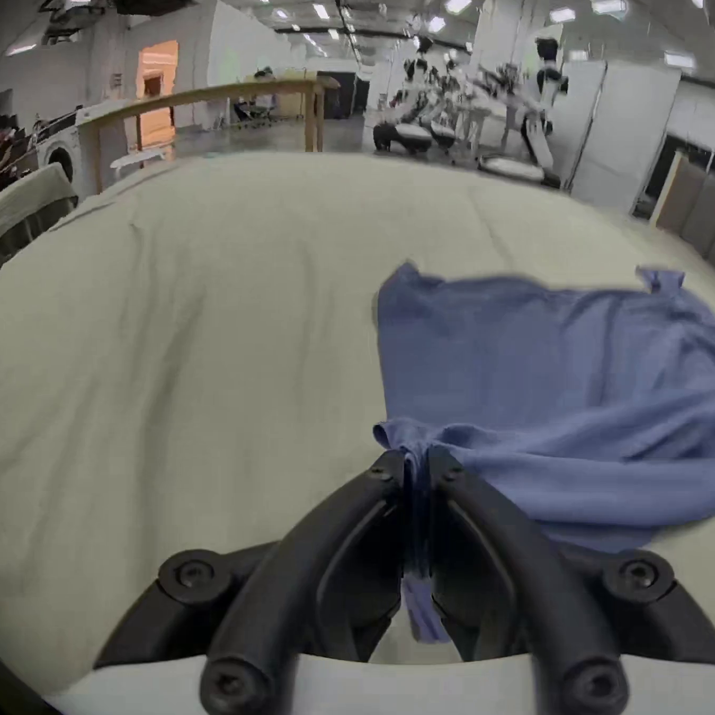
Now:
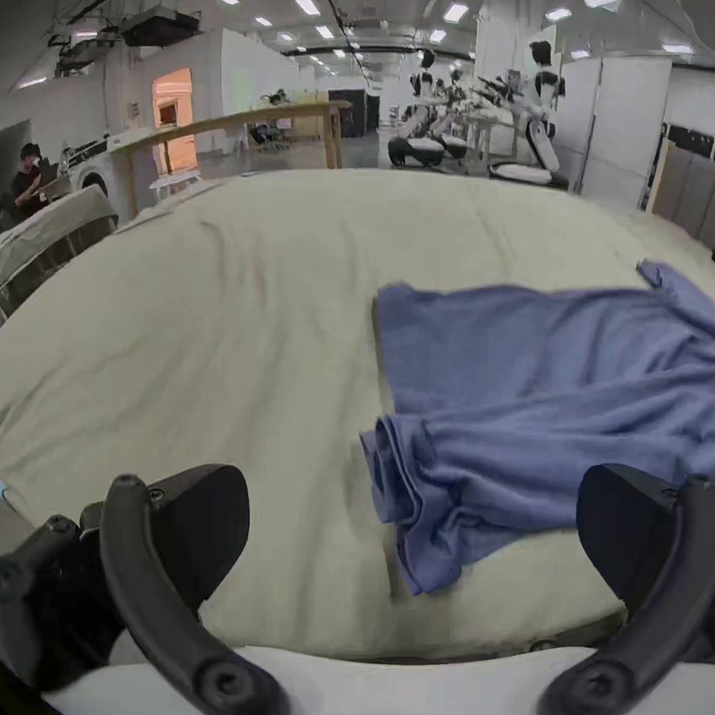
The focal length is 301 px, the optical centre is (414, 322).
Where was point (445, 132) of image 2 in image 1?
[434, 120]
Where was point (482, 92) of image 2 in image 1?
[479, 83]
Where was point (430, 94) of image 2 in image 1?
[423, 80]
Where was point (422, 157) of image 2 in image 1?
[409, 144]
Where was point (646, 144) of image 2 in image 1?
[645, 151]
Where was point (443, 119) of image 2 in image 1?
[433, 107]
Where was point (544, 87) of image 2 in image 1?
[547, 83]
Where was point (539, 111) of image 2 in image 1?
[538, 107]
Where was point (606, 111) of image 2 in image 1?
[605, 114]
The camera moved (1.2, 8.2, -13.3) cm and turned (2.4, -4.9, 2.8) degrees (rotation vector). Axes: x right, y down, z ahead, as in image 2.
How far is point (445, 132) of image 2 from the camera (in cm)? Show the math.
In image 1: (434, 120)
Lens distortion: too large to triangulate
Estimated depth ≈ 434.2 cm
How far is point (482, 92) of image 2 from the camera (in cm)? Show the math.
In image 1: (479, 83)
Lens distortion: too large to triangulate
Estimated depth ≈ 211.5 cm
